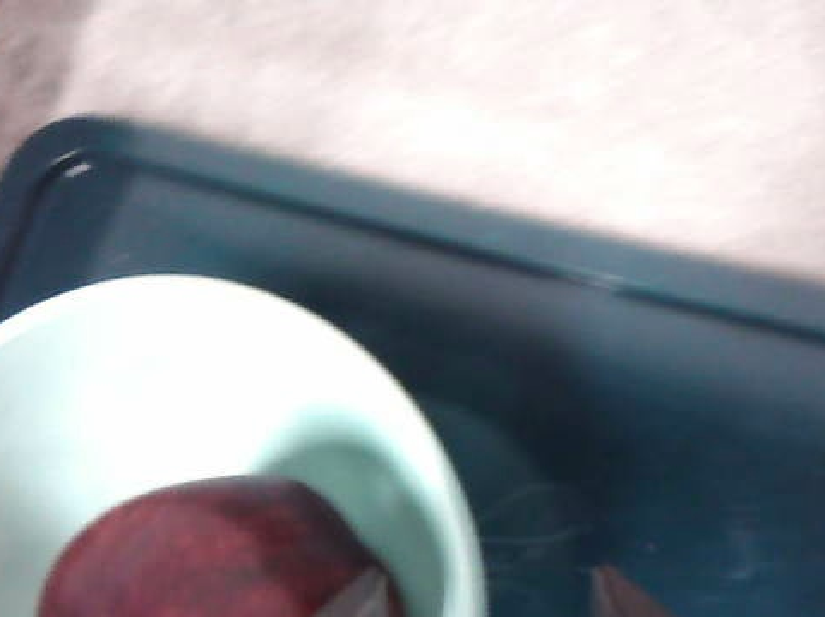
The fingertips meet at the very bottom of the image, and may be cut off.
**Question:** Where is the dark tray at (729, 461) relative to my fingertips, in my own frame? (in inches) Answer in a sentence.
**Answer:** You'd move 2.0 inches right, 0.1 inches up and 1.8 inches forward.

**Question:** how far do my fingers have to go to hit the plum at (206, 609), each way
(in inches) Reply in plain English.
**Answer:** 1.8 inches left, 0.1 inches down and 0.0 inches back, relative to the hand.

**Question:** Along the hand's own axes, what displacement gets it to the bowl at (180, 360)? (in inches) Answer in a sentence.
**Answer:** In the end effector's own frame, reaching the bowl at (180, 360) takes a move of 2.5 inches left, 0.9 inches up and 2.0 inches forward.

